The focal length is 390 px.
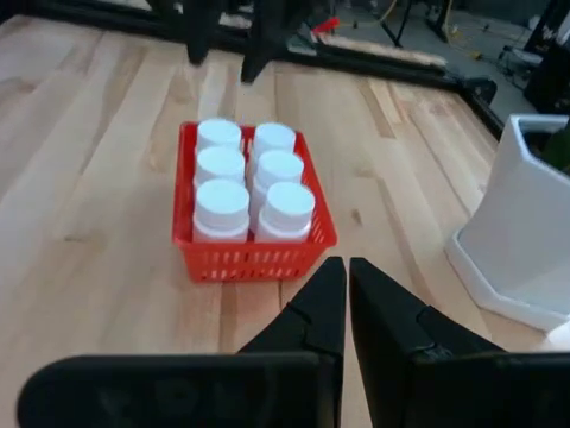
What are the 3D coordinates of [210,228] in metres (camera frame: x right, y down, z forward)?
(-0.048, 0.010, 0.260)

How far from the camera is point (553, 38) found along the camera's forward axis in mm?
3169

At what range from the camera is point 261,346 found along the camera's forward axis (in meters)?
0.062

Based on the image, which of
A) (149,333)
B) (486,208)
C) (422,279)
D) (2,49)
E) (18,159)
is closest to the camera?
(149,333)

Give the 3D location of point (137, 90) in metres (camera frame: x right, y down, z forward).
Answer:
(-0.181, -0.151, 0.491)

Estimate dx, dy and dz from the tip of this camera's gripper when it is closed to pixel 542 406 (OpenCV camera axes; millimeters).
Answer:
(5, 1, -73)

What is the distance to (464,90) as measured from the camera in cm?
68.3

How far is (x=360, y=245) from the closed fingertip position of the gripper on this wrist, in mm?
257

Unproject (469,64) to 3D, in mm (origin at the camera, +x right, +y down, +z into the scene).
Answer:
(1647, -1330, 3301)

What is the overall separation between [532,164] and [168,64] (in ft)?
1.596

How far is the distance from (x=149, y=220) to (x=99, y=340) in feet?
0.365

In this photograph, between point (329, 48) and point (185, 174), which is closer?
point (185, 174)

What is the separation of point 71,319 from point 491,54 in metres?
4.344

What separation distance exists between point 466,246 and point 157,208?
0.280 m

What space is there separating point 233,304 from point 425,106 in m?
0.497

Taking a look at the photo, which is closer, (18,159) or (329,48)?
(18,159)

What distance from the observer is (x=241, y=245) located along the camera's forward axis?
25.7 cm

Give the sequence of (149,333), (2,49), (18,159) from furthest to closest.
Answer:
(2,49) > (18,159) > (149,333)

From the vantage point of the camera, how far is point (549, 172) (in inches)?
9.69

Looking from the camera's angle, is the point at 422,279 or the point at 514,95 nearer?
the point at 422,279

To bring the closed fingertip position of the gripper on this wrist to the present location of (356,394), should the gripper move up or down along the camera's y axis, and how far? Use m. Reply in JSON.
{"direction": "down", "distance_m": 0.103}

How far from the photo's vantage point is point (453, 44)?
11.728ft

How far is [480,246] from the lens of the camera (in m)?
0.322

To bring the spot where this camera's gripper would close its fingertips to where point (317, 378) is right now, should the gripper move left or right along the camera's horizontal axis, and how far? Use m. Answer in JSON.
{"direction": "left", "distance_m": 0.017}

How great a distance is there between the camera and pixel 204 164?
0.957ft

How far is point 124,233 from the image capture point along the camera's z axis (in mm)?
324

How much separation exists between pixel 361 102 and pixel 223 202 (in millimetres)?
396
